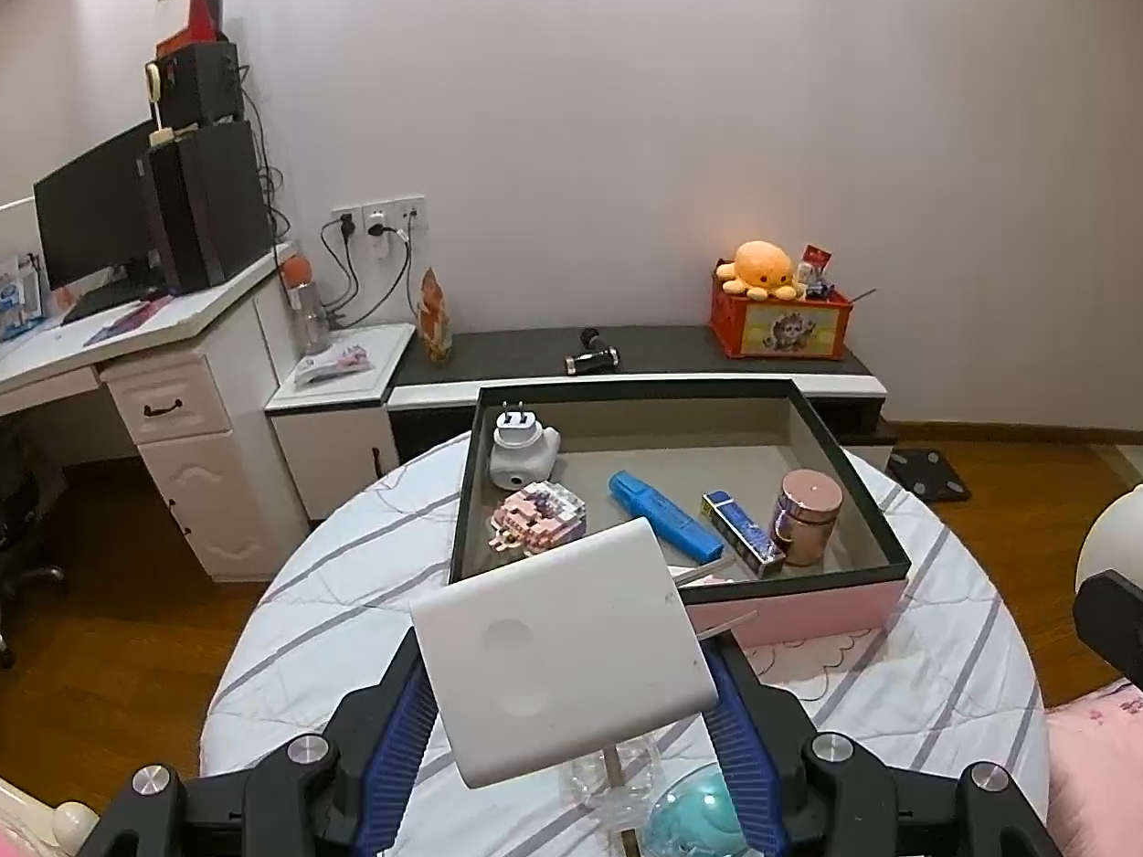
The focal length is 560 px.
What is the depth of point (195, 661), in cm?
111.5
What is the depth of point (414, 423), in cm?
122.0
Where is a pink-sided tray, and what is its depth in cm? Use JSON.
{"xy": [807, 613], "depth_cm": 31.0}
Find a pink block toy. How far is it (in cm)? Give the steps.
Location: (537, 519)
Endpoints: (492, 534), (583, 501)
Apparent span = sqrt((583 - 492)^2 + (534 - 501)^2) = 97 px
True span: about 6.0 cm
Depth = focal length * true span / apparent span = 560 * 6.0 / 97 = 34.6 cm
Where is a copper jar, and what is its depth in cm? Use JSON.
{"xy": [807, 514], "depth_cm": 34.3}
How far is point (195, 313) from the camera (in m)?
0.873
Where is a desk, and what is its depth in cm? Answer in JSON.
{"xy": [120, 368], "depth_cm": 87.7}
